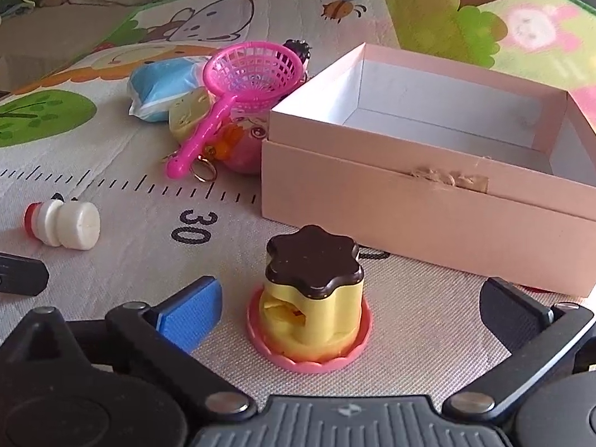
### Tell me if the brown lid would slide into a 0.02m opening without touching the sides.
no

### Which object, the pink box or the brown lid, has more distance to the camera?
pink box

